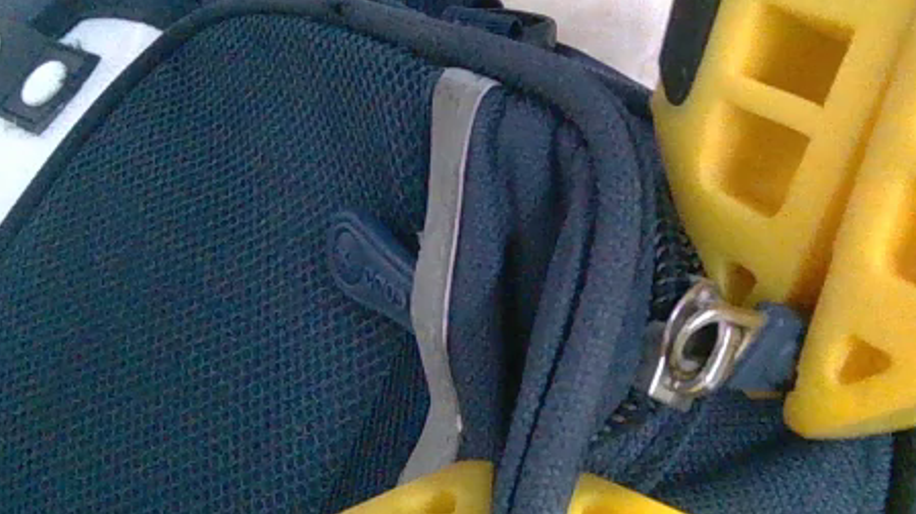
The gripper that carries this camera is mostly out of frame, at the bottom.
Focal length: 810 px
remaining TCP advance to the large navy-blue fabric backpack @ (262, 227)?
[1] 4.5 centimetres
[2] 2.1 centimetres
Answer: [1] 4.5 centimetres
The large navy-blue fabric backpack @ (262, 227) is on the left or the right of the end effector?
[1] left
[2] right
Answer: [1] left
